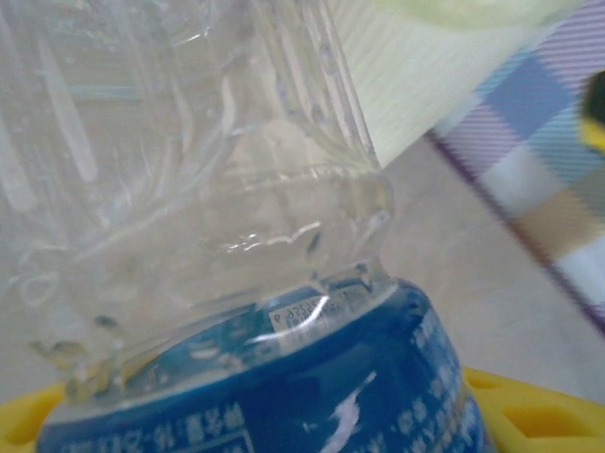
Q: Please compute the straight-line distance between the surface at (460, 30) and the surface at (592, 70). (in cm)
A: The 3D distance between the surface at (460, 30) and the surface at (592, 70) comes to 33.5 cm.
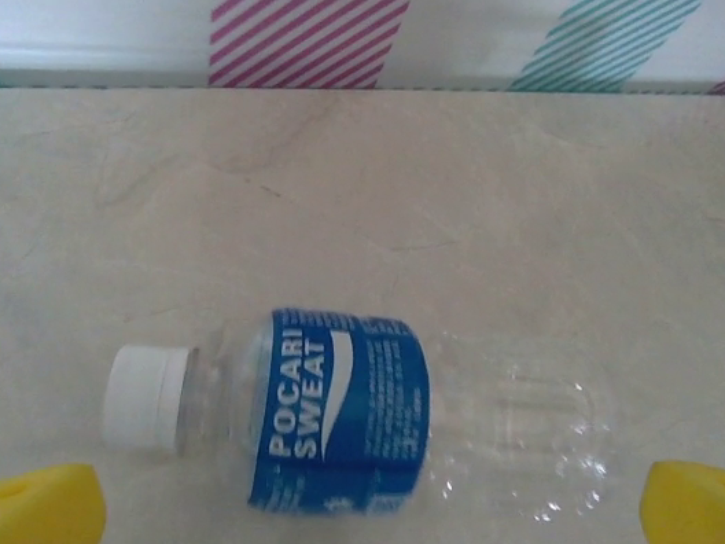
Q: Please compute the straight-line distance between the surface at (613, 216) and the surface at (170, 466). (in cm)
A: The 3D distance between the surface at (613, 216) and the surface at (170, 466) comes to 25.0 cm.
